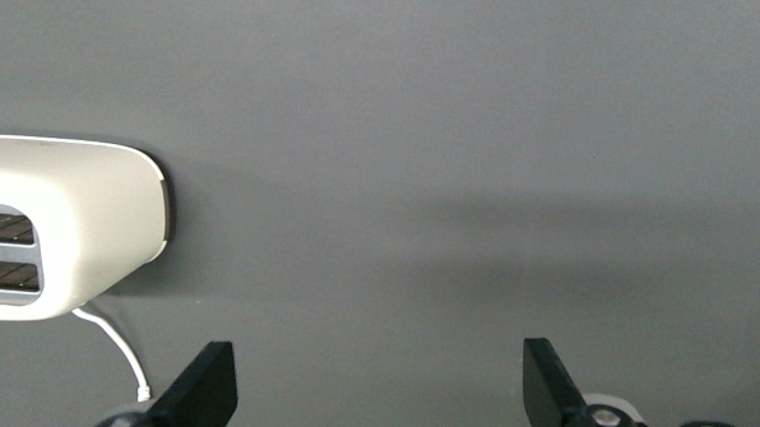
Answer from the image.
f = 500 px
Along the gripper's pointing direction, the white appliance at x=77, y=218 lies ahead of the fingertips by 9.6 inches.
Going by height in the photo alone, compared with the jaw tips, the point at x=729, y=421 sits lower.
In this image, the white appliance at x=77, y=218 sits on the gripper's left.
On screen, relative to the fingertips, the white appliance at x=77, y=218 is higher.
